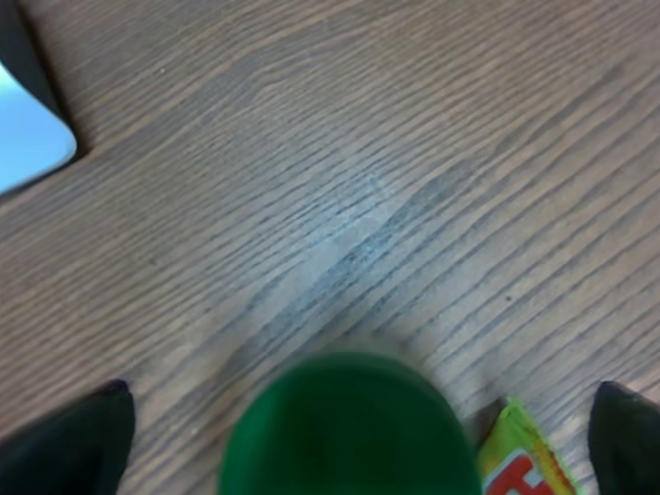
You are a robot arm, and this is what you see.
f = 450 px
The estimated depth of pixel (x=531, y=200) from the camera is 20 centimetres.
The estimated depth of pixel (x=480, y=256) from the camera is 20 centimetres.
The estimated depth of pixel (x=37, y=76) from the camera is 20 centimetres.
The estimated depth of pixel (x=206, y=261) from the camera is 21 centimetres.
